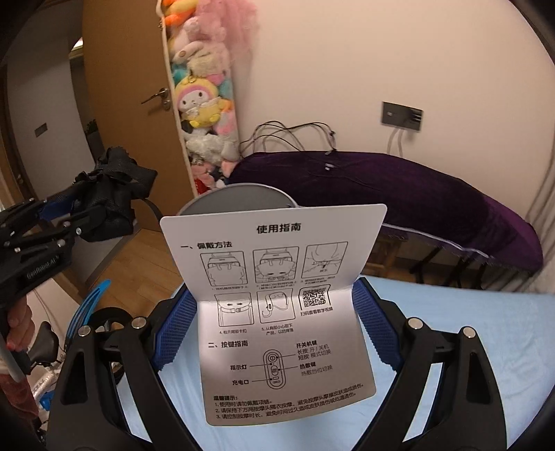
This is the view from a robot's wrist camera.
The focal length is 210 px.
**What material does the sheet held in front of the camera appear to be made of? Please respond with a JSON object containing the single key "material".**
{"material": "paper"}

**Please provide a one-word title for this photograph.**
Instructions

**How far does point [318, 355] lie from the point of view of this shot? In inches, please. No need to be exact. Say it as you would aloud.**
Four inches

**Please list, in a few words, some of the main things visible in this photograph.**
Printed sheet, gripper jaws, door, plush toys, cables

